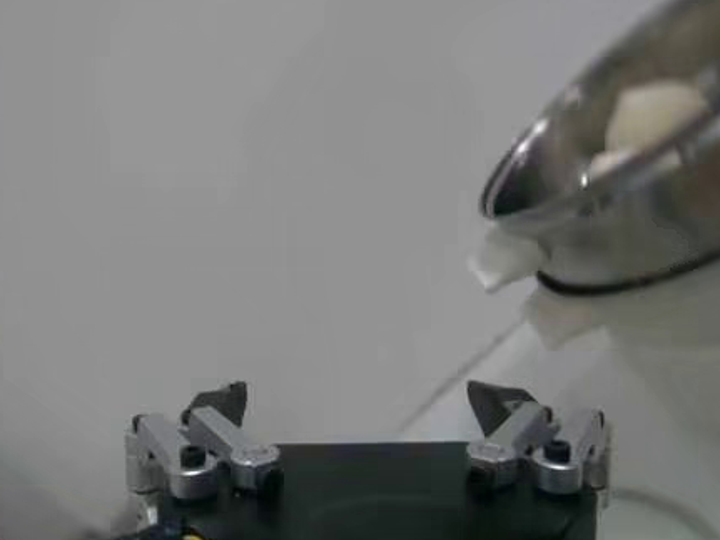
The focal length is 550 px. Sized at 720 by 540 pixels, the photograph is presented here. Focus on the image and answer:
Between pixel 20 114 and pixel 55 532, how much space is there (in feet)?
2.01

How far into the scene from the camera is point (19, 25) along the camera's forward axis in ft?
2.16

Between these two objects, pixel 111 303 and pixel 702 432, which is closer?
pixel 702 432

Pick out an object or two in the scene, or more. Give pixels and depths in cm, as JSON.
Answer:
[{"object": "baozi", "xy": [657, 116], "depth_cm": 41.5}]

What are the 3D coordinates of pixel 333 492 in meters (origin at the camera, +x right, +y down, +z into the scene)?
(-0.008, 0.062, 0.153)

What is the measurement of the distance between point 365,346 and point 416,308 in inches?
3.48

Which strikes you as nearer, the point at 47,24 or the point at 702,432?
the point at 702,432

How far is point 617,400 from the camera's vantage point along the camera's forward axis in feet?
1.64

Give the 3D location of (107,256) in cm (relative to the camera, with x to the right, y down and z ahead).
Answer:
(-34.2, -1.8, 72.2)

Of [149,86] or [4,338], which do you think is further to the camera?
[4,338]

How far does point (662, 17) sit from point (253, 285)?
20.97 inches

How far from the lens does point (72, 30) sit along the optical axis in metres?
0.66

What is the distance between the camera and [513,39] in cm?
67.9

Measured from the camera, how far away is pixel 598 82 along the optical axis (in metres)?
0.50

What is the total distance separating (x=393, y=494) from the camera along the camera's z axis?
0.497 feet

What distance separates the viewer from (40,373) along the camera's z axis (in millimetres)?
755

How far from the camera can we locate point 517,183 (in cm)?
47.7

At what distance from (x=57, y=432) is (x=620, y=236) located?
2.584 feet
